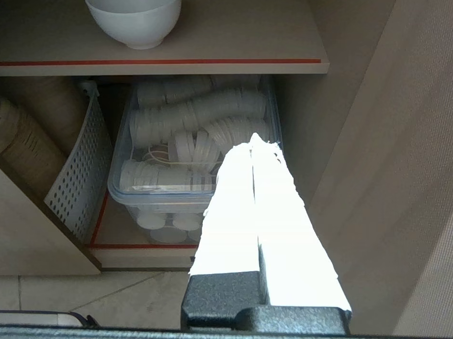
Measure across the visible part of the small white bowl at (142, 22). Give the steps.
Real size ≈ 9.6 cm
Endpoints: (95, 22), (176, 22)
Size in the image = 176 - 95 = 81 px
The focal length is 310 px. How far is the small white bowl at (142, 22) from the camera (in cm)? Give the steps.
Depth = focal length * real size / size in the image = 310 * 9.6 / 81 = 36.7 cm
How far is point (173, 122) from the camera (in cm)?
62.1
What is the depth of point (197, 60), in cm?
39.1
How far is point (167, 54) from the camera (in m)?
0.399
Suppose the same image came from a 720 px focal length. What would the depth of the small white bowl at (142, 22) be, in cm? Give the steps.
Depth = focal length * real size / size in the image = 720 * 9.6 / 81 = 85.3 cm
